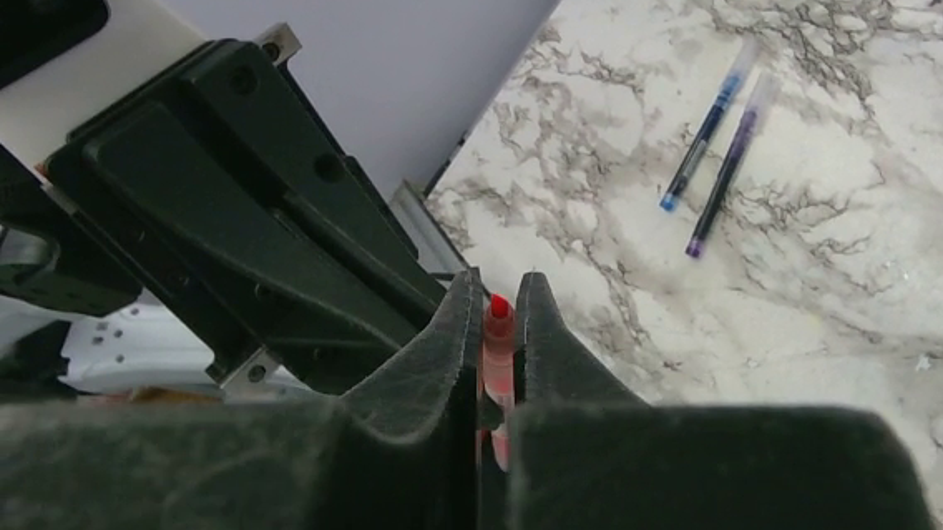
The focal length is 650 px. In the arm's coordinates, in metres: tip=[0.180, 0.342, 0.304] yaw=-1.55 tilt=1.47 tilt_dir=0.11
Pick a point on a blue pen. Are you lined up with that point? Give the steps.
Blue pen: pixel (732, 85)
Going straight down, the gripper lands at: (903, 464)
Gap right in the picture ≈ -0.037 m
Gap up in the picture ≈ 0.271 m
Picture right, in the arm's axes = (cos(yaw), sin(yaw)) = (cos(-1.55), sin(-1.55)) = (0.021, -1.000)
Picture up, in the arm's axes = (-sin(yaw), cos(yaw)) = (1.000, 0.021)
Move = gap right × picture right + gap up × picture up = -0.037 × (0.021, -1.000) + 0.271 × (1.000, 0.021) = (0.270, 0.043) m
Target = tip + move = (0.180, 0.342) + (0.270, 0.043) = (0.450, 0.385) m
Distance to move = √(0.270² + 0.043²) = 0.273 m
Lined up (within 0.02 m)? 0.273 ≥ 0.02, so no
